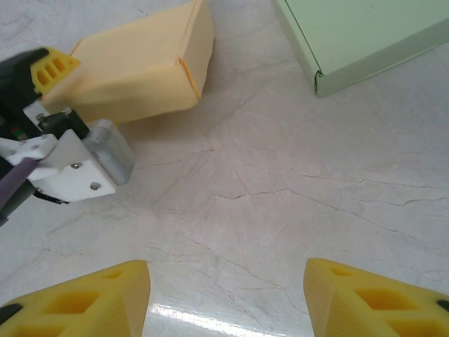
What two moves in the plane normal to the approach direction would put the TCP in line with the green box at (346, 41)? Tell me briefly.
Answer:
9.2 cm right and 6.8 cm up.
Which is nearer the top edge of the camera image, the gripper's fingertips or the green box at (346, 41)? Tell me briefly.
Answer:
The green box at (346, 41) is closer to the top edge than the gripper's fingertips.
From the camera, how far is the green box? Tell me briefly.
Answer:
20.4 cm, roughly.
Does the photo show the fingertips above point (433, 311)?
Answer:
Yes.
